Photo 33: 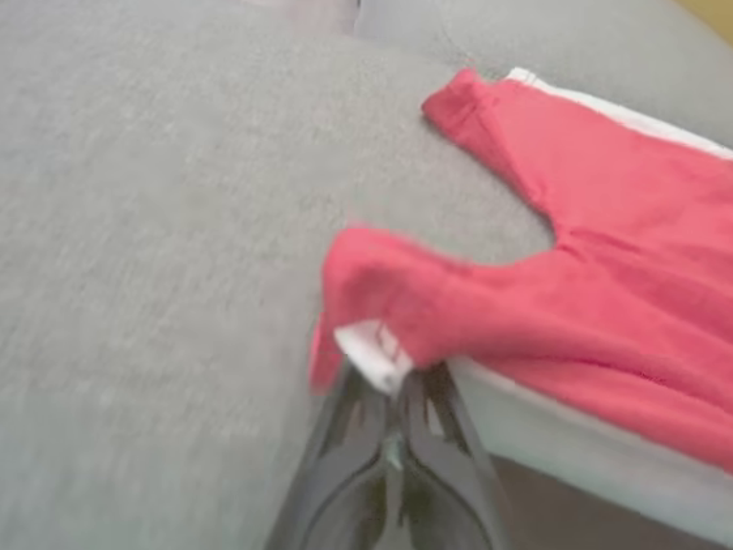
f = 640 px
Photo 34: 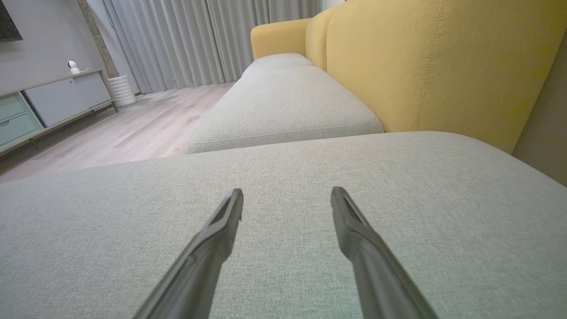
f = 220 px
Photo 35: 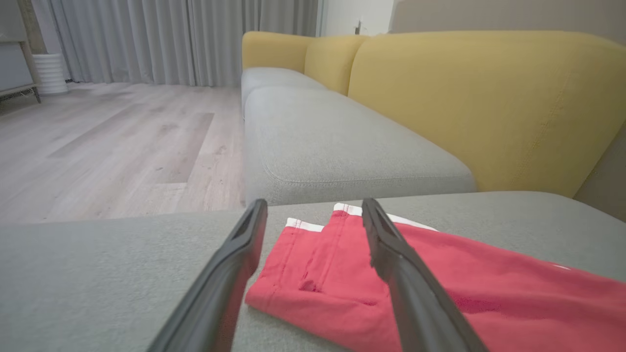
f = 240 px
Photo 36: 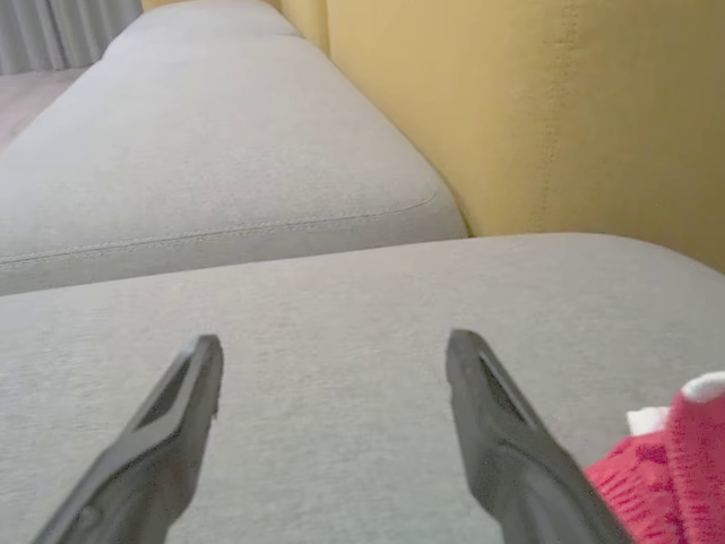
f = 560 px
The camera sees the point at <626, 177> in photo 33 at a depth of 27.7 cm.
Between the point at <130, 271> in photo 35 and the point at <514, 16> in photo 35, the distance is 125.4 cm.
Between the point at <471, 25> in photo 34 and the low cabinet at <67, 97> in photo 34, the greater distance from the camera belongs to the low cabinet at <67, 97> in photo 34.
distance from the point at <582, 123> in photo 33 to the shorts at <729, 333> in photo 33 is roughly 14.5 cm
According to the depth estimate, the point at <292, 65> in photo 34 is 141.3 cm from the camera.
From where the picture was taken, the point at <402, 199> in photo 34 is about 24.1 cm away.
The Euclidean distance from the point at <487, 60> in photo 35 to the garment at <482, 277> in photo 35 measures 66.9 cm.
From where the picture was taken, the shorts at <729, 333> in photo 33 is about 19.7 cm away.
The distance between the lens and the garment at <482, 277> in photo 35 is 19.7 cm.
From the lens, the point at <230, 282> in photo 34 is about 17.8 cm away.
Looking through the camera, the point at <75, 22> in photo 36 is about 312.3 cm away.
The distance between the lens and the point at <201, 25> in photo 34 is 304.8 cm.
